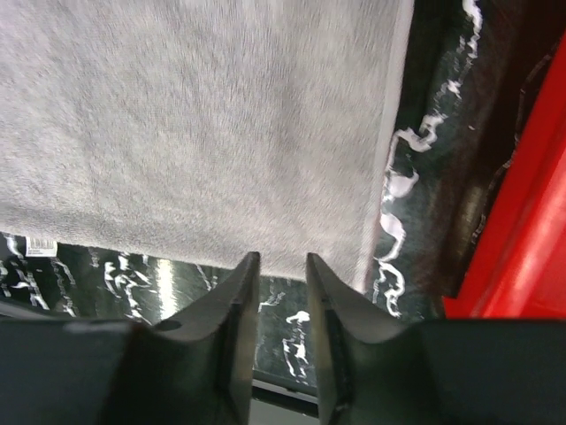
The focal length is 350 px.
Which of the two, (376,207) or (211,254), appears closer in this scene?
(376,207)

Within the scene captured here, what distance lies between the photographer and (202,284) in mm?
287

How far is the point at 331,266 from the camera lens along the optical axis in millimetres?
231

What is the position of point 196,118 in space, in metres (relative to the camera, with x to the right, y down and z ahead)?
(-0.052, -0.056, 0.199)

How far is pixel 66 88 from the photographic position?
21.1 centimetres

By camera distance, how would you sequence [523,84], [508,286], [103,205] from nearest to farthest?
[508,286] < [523,84] < [103,205]

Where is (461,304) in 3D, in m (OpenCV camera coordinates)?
(0.105, 0.053, 0.206)

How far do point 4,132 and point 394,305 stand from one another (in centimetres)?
30.5

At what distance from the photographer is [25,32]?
202mm

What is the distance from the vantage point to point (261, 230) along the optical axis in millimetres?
223

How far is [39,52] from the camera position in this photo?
0.206 metres

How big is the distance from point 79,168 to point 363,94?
19.7cm

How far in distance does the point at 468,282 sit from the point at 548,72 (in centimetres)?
11.8

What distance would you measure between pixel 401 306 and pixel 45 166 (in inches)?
10.85

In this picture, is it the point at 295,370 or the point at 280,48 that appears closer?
the point at 280,48

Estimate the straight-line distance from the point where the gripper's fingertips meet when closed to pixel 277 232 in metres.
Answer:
0.072

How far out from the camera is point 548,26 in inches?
6.26

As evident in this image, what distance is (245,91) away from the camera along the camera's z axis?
0.184m

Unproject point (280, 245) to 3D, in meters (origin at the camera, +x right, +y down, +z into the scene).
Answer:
(-0.004, 0.019, 0.225)

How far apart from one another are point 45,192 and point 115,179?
6.9cm

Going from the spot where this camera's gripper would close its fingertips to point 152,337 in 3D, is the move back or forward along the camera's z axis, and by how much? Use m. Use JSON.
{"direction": "back", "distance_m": 0.109}

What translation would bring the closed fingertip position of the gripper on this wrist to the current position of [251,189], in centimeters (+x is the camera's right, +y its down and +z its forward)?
(-1.9, -3.5, 6.2)

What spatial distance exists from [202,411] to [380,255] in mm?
190

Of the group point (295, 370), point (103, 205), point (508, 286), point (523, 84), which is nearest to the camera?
point (508, 286)

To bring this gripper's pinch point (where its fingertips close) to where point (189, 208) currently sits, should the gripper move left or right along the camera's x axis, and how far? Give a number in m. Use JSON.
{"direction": "left", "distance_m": 0.062}

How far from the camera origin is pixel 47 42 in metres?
0.200

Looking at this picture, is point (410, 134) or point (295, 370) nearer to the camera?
point (410, 134)
